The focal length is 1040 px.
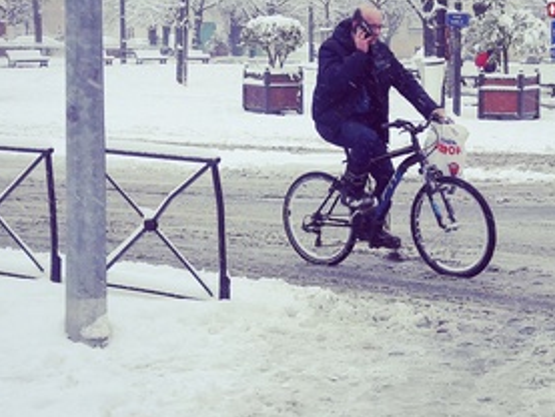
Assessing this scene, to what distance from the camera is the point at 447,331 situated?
6455mm

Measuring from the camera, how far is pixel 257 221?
34.1 ft

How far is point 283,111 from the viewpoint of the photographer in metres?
22.6

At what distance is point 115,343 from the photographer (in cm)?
612

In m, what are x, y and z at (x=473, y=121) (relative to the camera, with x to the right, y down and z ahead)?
(4.10, -1.82, 21.44)

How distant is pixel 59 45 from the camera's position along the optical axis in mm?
62279

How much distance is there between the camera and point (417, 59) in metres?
29.1

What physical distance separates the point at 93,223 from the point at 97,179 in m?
0.26

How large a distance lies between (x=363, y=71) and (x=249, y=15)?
5959 cm

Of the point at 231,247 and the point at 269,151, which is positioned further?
the point at 269,151

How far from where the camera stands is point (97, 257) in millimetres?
6205

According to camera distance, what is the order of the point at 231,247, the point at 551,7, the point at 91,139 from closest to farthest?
the point at 91,139 → the point at 231,247 → the point at 551,7

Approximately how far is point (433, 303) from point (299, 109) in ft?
52.3

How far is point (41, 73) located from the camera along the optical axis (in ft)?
131

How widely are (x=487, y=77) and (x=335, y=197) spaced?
13.9m

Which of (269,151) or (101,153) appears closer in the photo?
(101,153)

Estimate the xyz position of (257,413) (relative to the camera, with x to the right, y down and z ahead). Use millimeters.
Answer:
(-94, 1000, 5125)

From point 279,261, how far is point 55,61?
47.6m

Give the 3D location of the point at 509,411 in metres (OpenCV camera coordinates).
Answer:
(1.15, 1.00, 5.09)

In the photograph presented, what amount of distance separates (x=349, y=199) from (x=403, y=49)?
68.0 m

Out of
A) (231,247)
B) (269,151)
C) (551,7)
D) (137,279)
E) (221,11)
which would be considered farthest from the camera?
(221,11)

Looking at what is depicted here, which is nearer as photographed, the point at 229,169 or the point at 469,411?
the point at 469,411

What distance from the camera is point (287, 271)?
26.9ft
